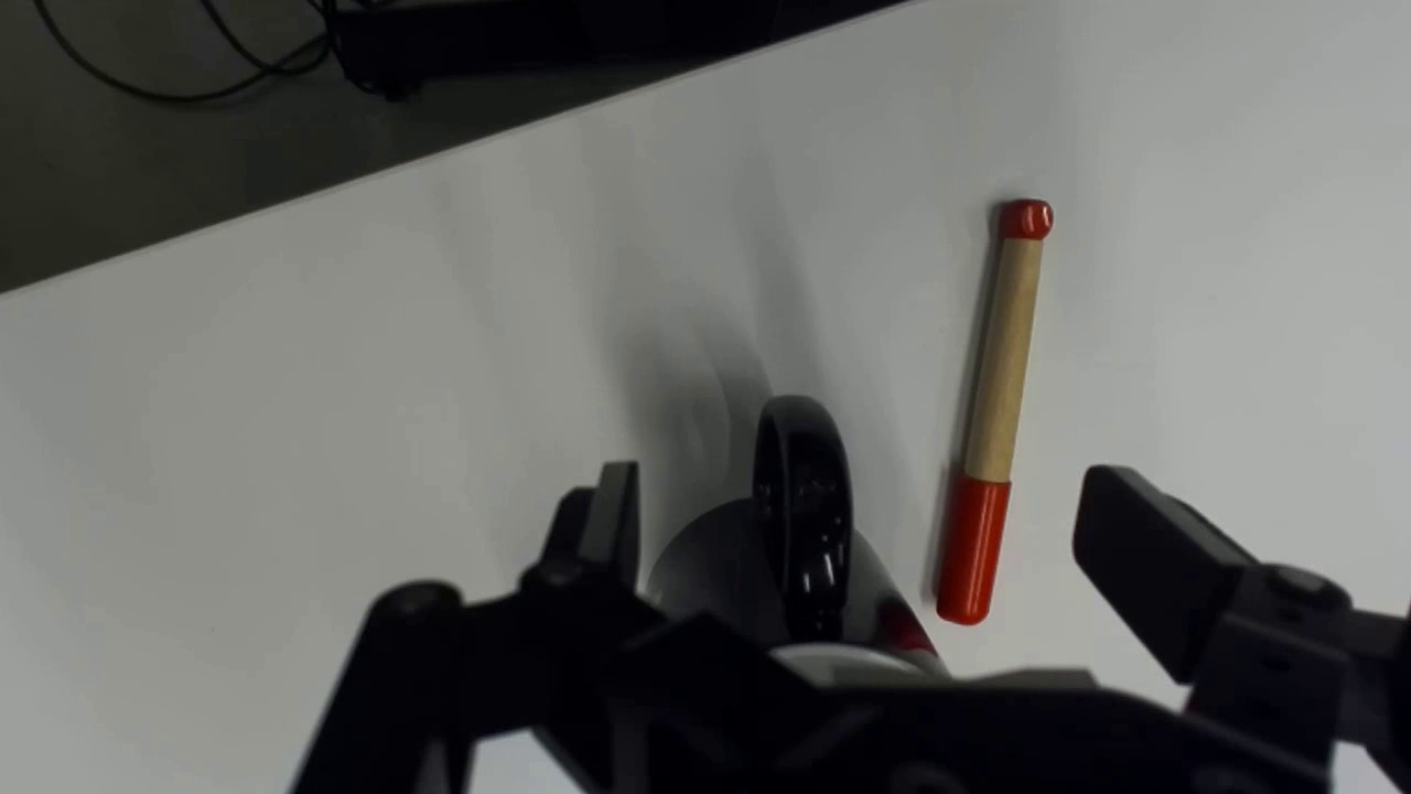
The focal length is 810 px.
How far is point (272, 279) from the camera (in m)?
0.271
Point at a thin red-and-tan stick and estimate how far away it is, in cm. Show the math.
Pixel: (998, 408)
Endpoints: (957, 623), (1025, 200)
Size in pixels = sqrt((1025 - 957)^2 + (623 - 200)^2) = 428 px
True size: about 14.0 cm
Distance from the camera = focal length * true size / size in pixels = 810 * 14.0 / 428 = 26.5 cm
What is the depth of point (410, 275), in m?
0.271
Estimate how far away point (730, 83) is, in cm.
26.1
